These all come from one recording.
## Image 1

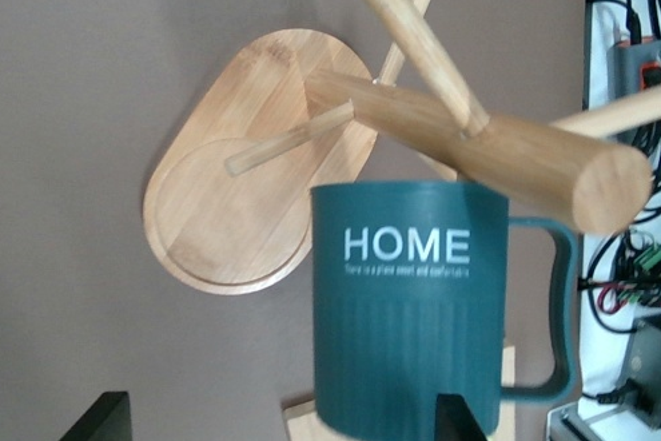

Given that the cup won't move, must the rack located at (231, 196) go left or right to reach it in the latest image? right
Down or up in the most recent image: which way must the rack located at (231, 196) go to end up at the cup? down
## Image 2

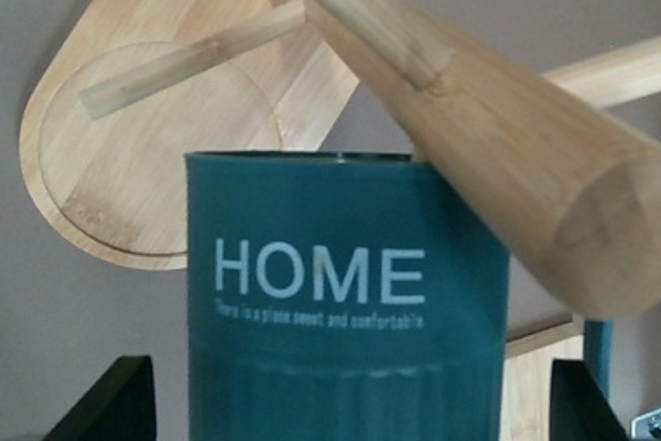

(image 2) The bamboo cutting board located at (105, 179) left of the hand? yes
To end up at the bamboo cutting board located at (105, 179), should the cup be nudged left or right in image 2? left
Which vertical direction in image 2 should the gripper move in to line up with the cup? up
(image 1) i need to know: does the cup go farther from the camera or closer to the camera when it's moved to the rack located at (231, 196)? farther
